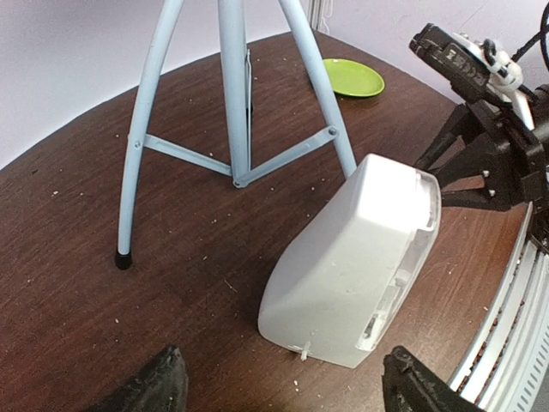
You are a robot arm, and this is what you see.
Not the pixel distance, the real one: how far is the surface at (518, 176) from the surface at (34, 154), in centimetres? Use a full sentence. The distance of the surface at (518, 176) from the surface at (34, 154) is about 66 centimeters.
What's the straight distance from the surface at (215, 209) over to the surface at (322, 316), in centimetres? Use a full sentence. As the crow flies, the surface at (215, 209) to the surface at (322, 316) is 21 centimeters.
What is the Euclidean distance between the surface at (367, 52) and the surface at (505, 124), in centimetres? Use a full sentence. The Euclidean distance from the surface at (367, 52) to the surface at (505, 124) measures 69 centimeters.
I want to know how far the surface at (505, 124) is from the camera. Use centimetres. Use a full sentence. Relative to the camera, the surface at (505, 124) sits at a depth of 15 centimeters.
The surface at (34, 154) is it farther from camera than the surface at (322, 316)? Yes
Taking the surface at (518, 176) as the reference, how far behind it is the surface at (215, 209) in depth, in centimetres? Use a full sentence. Behind the surface at (518, 176), at a greater camera distance, sits the surface at (215, 209), by 19 centimeters.
